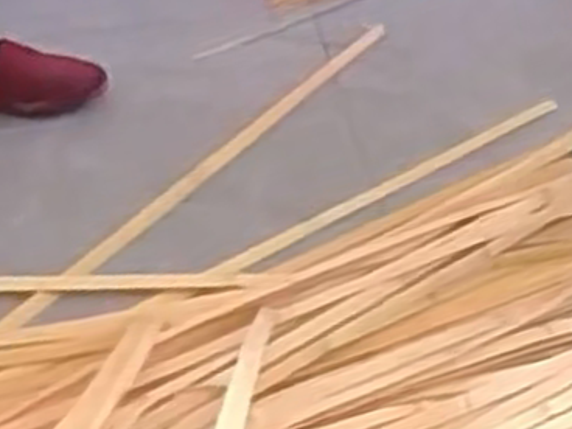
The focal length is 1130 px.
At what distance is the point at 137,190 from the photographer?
1.208m

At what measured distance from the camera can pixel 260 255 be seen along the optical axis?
1.128 meters

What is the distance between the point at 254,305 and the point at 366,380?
128 millimetres

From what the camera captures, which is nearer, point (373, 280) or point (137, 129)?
point (373, 280)

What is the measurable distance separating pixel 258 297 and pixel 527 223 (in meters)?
0.281

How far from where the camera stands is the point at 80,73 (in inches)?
50.92

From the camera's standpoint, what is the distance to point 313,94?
51.64 inches

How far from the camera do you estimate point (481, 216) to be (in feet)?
3.711

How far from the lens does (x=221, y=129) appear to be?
1278mm

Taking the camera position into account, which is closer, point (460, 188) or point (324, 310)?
point (324, 310)

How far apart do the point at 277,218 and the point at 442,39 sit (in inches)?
14.71

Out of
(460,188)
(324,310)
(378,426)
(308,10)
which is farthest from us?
(308,10)

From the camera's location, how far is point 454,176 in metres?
1.200

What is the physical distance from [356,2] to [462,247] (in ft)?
1.546

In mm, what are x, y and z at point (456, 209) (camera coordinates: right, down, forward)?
(175, -6, 1150)

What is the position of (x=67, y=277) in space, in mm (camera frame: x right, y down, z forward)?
(-206, 61, 1128)

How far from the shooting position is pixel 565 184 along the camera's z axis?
1165 millimetres

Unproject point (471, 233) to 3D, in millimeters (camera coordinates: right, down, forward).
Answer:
(184, 19, 1106)

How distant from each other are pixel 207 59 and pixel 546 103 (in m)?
0.405

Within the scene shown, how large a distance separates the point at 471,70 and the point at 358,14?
0.562 ft

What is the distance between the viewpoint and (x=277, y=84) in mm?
1331

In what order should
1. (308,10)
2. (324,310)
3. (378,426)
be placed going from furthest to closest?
(308,10) > (324,310) > (378,426)

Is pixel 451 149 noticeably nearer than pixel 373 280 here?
No
